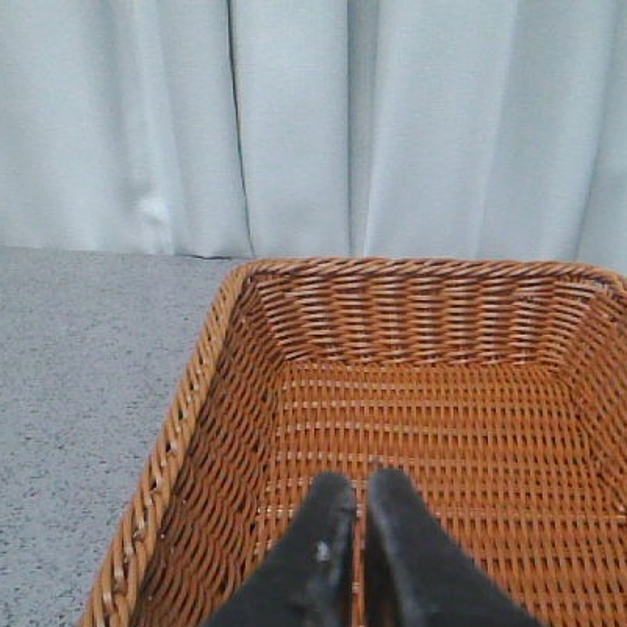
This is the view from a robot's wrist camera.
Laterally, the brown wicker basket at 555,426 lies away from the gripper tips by 11.1 centimeters right.
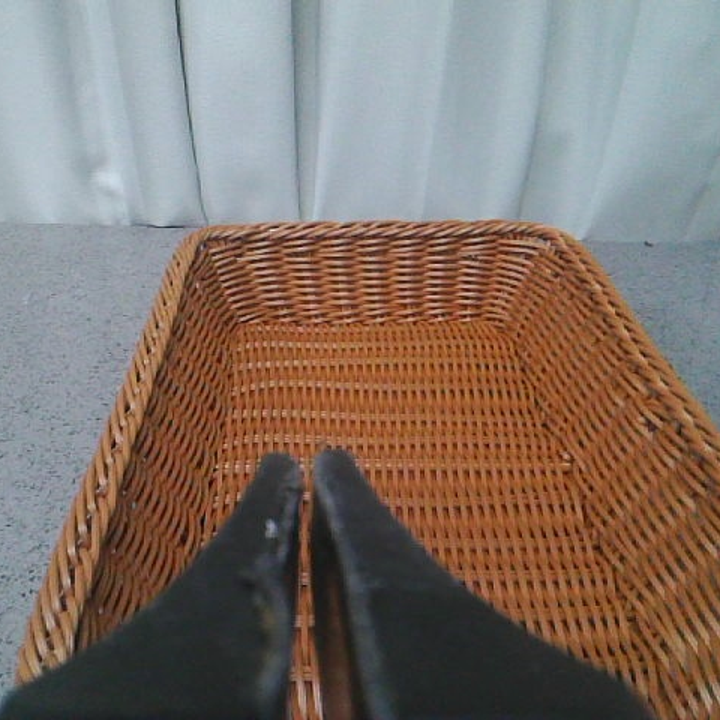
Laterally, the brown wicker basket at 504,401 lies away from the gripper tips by 11.1 centimeters right.
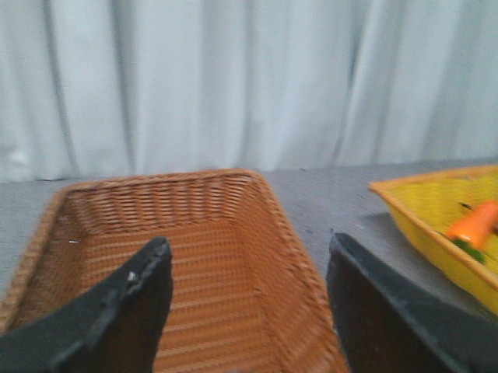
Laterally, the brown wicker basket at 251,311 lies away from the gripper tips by 0.5 centimeters right.
